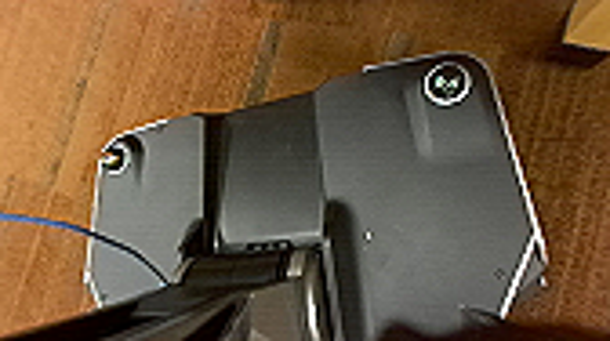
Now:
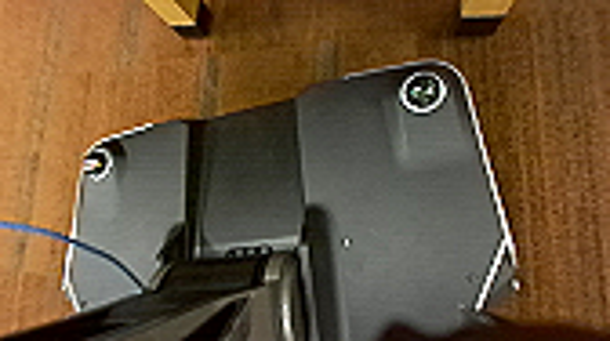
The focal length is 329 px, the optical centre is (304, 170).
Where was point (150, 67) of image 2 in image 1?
[211, 16]
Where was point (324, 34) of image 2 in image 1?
[401, 24]
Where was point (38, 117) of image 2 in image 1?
[93, 43]
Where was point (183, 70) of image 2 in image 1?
[243, 29]
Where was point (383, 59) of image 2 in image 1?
hidden
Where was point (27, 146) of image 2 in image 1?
[78, 70]
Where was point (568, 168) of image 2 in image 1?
out of view
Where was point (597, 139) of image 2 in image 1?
out of view
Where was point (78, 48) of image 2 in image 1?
out of view
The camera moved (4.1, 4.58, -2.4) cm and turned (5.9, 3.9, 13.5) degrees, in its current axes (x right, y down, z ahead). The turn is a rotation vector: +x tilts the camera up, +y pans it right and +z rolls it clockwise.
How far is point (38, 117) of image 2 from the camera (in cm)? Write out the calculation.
Same point in image 1: (93, 43)
Lens distortion: small
With the camera's turn undone = (93, 43) rotated by (-5.9, -3.9, -13.5) degrees = (45, 131)
Disparity in y = 131 − 117 = 14 px
Pixels from centre = 131 − 170 = -39 px
Depth = (focal length × move down − pixels from centre × move ahead) / disparity = (329 × 4.58 − (-39) × (-2.4)) / 14 = (1506.82 − 93.6) / 14 = 1413.22 / 14 = 100.9 cm
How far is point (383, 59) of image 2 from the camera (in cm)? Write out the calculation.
Same point in image 1: hidden, so can't triangulate
Depth ≈ 74.0 cm
